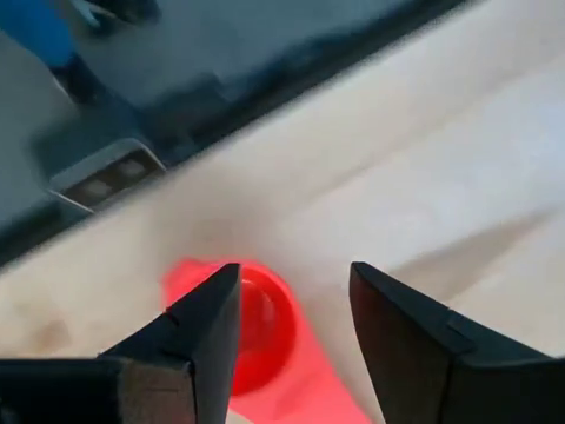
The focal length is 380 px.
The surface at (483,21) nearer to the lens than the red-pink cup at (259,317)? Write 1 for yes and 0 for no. 0
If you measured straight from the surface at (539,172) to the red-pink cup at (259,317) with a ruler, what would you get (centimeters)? 17.3 centimeters.
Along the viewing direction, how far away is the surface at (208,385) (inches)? 2.6 inches.
